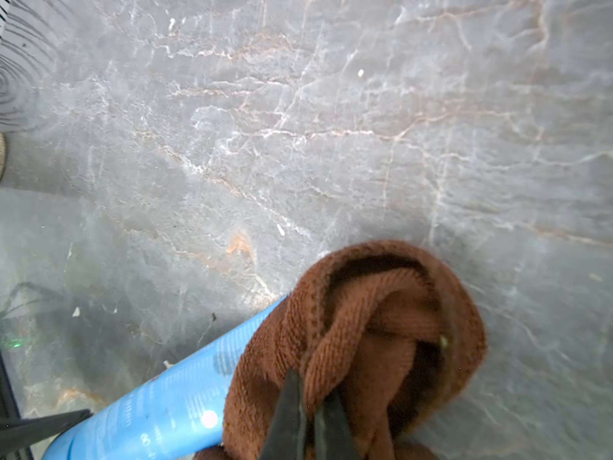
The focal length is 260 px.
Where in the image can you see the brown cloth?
[365,318]

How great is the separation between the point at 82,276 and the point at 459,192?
263 millimetres

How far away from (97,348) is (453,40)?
0.883 feet

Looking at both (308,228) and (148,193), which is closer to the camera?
(308,228)

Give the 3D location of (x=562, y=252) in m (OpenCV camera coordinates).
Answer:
(0.077, 0.006, 0.076)

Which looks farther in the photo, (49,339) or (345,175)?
(49,339)

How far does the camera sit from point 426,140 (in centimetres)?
9.5

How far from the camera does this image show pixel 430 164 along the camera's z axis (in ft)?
0.308

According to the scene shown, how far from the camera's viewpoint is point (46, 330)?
0.228 m

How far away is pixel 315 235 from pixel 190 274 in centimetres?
8.1

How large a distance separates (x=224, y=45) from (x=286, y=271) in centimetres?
12.4

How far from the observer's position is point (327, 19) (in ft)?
0.382

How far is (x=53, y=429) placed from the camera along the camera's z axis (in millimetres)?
131

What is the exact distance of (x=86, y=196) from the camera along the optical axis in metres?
0.209

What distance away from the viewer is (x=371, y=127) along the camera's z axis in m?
0.105

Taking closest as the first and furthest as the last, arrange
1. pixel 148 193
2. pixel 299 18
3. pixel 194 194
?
pixel 299 18 → pixel 194 194 → pixel 148 193

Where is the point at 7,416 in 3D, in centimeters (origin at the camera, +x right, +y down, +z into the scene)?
(-28.8, 16.8, 25.0)

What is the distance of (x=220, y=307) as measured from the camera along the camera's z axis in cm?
13.7
